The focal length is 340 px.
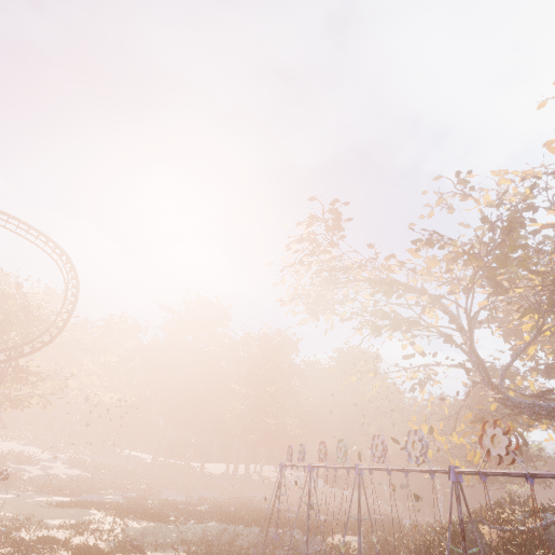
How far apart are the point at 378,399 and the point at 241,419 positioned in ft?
93.4

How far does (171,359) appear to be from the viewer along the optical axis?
72.6m

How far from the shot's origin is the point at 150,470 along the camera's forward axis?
213 ft

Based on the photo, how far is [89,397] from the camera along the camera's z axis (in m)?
72.8

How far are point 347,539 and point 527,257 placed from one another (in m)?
26.8

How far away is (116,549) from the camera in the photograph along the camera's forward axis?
881 inches

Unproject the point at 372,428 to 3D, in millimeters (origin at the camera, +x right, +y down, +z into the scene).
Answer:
(17427, 27896, 61623)

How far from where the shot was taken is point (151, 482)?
55.0 m

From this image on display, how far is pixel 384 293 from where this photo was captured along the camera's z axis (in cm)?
2056

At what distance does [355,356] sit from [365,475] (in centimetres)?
2321

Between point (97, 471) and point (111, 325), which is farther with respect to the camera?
point (111, 325)

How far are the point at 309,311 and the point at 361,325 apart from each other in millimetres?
5197

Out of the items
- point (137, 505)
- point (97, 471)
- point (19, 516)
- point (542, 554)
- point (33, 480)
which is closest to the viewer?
point (542, 554)

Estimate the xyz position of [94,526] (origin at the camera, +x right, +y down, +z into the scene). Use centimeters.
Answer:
(-1364, 1873, 2521)

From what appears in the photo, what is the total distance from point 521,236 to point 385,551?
82.6 ft

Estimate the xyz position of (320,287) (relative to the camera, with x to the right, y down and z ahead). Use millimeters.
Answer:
(4055, 1082, 31907)

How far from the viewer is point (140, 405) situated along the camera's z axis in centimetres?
7443

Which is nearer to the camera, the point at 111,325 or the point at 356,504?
the point at 356,504

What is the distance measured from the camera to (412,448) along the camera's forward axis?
470 inches

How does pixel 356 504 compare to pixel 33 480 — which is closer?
pixel 33 480

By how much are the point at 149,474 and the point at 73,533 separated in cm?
3757

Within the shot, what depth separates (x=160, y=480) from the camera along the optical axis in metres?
58.1

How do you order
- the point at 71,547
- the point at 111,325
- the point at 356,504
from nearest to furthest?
the point at 71,547 < the point at 356,504 < the point at 111,325
